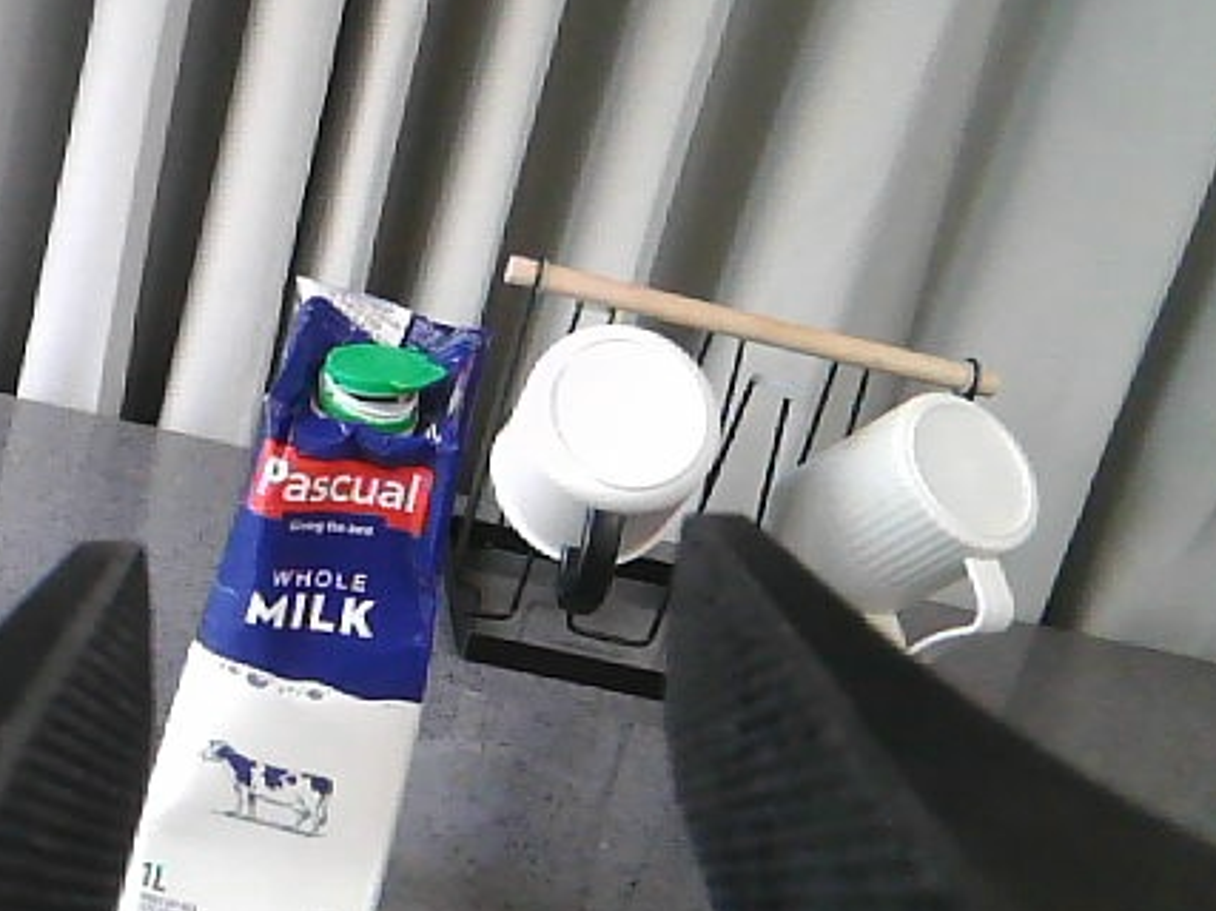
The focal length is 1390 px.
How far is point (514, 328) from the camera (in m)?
0.837
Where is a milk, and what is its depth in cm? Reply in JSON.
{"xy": [308, 678], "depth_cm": 39.0}
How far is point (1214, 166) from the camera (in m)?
0.803
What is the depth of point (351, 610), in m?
0.392
